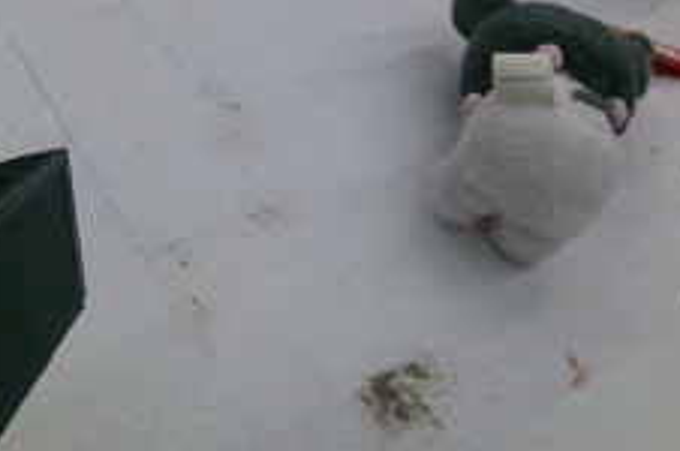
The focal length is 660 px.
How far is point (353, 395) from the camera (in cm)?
18.0
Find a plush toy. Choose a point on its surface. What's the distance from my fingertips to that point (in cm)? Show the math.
Where the fingertips would meet: pixel (380, 184), depth ≈ 11.4 cm
Plush toy: pixel (522, 178), depth ≈ 19.2 cm
Forward = object depth - fingertip depth = 19.2 - 11.4 = 7.8 cm
Right of the fingertips ≈ 4.8 cm
Down from the fingertips ≈ 0.3 cm
Total distance = √(forward² + right² + down²) = √(7.8² + 4.8² + 0.3²) = 9.2 cm
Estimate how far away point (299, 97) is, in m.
0.268
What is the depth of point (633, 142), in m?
0.275
